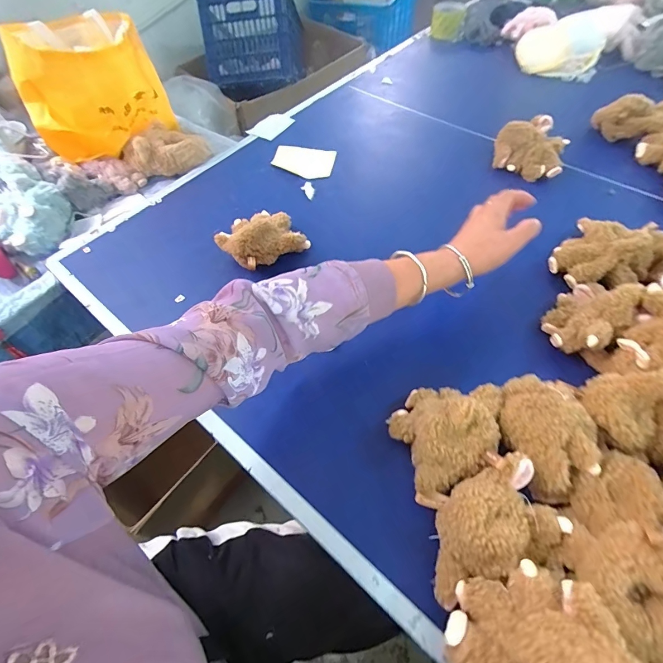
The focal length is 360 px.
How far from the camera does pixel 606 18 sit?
85.5cm

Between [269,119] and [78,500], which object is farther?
[269,119]

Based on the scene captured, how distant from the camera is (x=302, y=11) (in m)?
1.831

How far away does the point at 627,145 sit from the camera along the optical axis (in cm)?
69.3

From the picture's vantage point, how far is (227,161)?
27.93 inches

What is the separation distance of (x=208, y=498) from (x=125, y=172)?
65.5cm

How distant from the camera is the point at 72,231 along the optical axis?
63.3 centimetres

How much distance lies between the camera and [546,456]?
354 mm

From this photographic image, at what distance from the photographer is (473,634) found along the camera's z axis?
0.881 ft

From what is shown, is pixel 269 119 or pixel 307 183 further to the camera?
pixel 269 119

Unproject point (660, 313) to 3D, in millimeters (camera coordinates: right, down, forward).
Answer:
(372, -20, 416)

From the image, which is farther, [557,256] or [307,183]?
[307,183]

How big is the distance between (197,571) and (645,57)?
1.356 metres

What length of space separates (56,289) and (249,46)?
1.228 meters

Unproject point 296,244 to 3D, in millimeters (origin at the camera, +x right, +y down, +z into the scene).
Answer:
(-52, -129, 534)

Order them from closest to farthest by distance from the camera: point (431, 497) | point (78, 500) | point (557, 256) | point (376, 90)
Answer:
point (78, 500) < point (431, 497) < point (557, 256) < point (376, 90)

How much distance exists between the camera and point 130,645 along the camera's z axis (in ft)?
0.683

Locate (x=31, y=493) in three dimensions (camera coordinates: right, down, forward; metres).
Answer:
(-0.151, 0.081, 0.181)

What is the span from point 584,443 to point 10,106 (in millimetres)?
1232

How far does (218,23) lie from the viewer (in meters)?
1.234

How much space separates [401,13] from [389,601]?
2.405 m

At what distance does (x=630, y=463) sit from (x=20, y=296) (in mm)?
830

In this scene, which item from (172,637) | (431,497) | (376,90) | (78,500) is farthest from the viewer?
(376,90)
